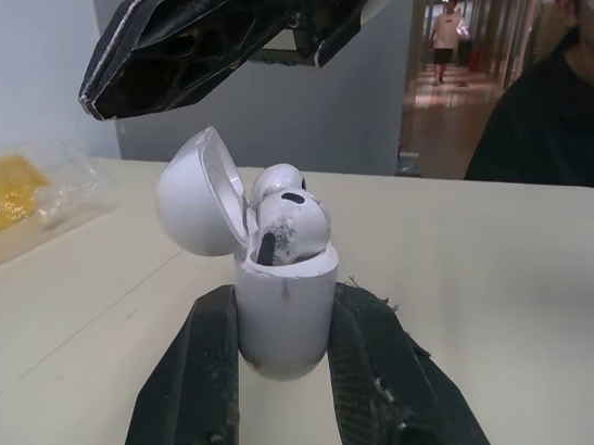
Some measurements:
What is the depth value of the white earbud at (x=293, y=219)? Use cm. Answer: 7.8 cm
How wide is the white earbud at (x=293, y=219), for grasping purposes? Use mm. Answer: 13 mm
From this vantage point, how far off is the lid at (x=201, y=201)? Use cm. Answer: 7.8 cm
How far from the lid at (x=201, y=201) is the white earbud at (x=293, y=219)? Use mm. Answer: 17 mm
